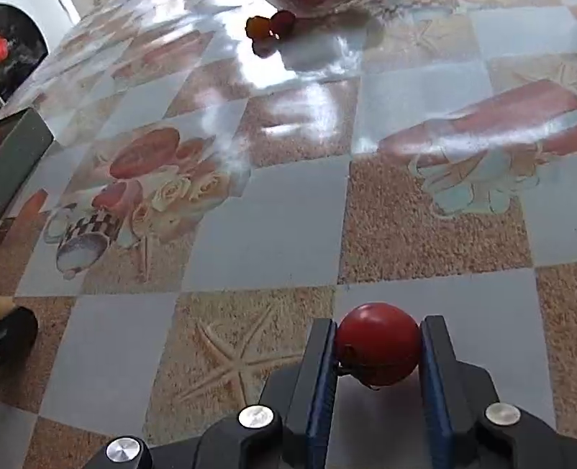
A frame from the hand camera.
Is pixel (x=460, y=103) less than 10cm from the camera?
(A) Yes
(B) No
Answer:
(B)
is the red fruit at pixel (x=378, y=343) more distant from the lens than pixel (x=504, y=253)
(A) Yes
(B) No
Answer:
(B)
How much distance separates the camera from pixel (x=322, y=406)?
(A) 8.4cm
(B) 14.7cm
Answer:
(A)
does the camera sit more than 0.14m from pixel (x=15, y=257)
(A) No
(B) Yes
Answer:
(B)
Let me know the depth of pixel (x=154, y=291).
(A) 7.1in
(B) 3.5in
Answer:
(A)
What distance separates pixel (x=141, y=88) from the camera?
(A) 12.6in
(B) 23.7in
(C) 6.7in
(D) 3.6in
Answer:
(A)
